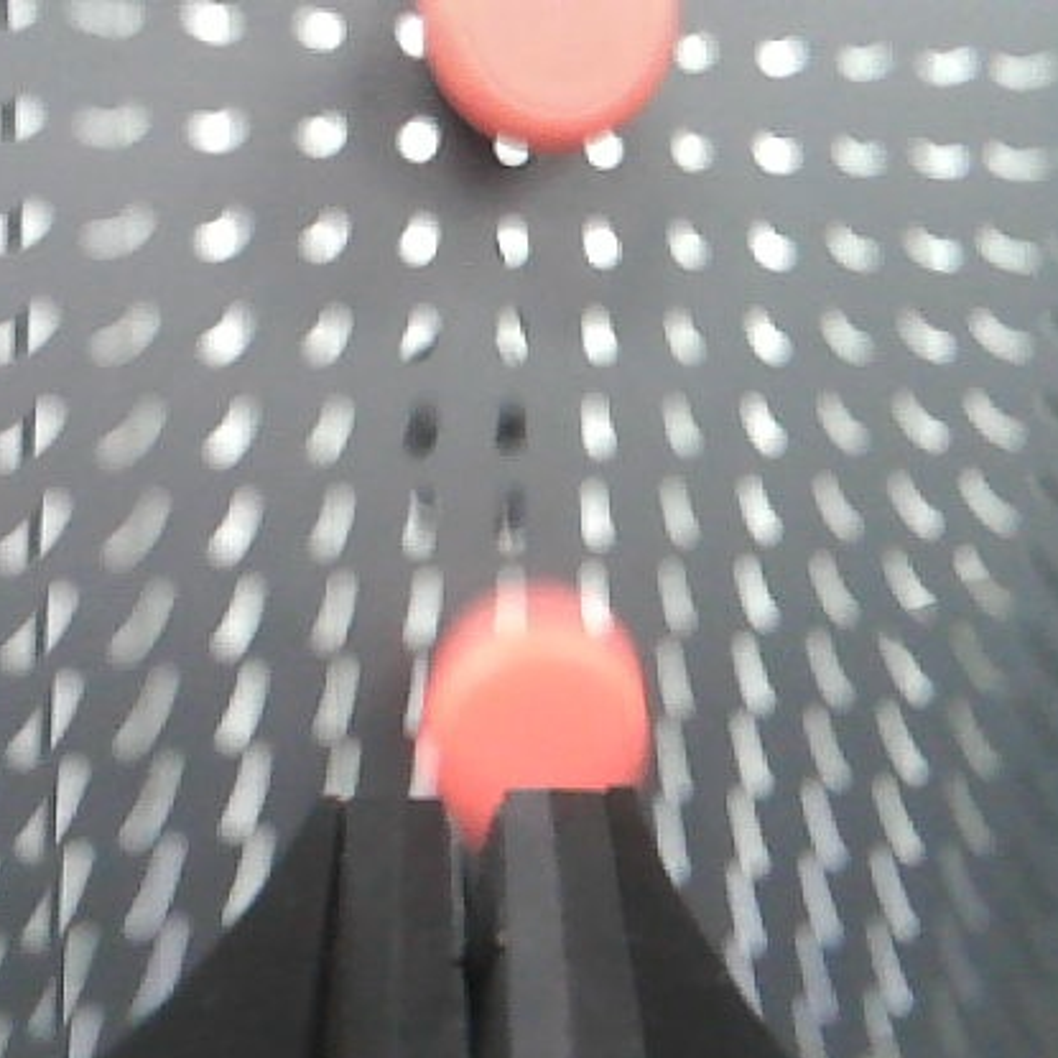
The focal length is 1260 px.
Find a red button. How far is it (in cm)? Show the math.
Pixel: (554, 75)
Edge pixels: (434, 75), (664, 75)
Size in the image = 664 - 434 = 230 px
Actual size: about 3.3 cm
Distance = focal length * actual size / size in the image = 1260 * 3.3 / 230 = 18.1 cm
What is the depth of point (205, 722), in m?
0.223
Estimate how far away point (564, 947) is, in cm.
9.0
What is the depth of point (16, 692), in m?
0.214
